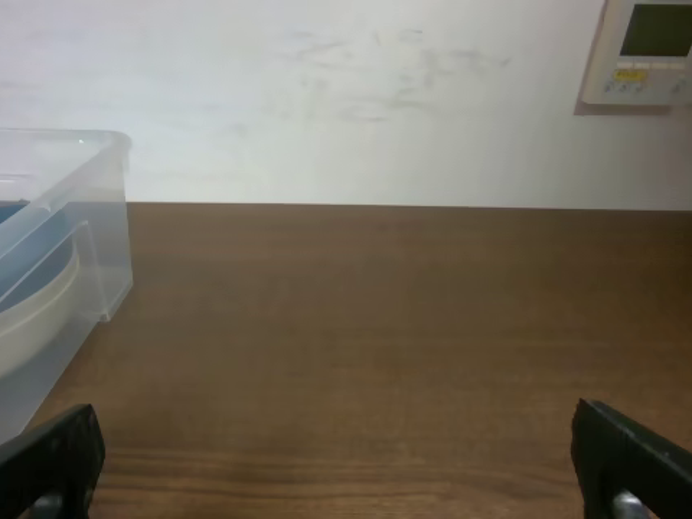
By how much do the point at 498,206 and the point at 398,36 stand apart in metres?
0.26

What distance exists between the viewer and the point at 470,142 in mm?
594

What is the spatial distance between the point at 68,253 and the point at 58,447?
0.28 m

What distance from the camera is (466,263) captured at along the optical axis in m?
0.50

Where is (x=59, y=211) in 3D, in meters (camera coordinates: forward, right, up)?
(0.281, -0.177, 0.030)

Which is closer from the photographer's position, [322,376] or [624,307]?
[322,376]

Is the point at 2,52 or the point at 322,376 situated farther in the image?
the point at 2,52

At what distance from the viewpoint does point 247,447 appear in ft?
0.94

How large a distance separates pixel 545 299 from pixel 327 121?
0.32m

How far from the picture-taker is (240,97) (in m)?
0.55

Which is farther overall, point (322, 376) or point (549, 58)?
point (549, 58)

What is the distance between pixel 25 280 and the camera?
10.32 inches

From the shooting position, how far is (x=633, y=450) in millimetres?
78

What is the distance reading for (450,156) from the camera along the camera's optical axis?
0.60 m

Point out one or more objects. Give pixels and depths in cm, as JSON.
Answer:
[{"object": "wall panel", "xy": [669, 52], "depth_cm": 54.7}, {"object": "container", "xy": [85, 216], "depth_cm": 32.7}]

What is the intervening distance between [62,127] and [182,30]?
193 millimetres

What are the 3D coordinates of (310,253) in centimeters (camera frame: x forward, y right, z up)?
(50.9, -3.9, 0.7)

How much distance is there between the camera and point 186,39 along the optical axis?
1.688 feet
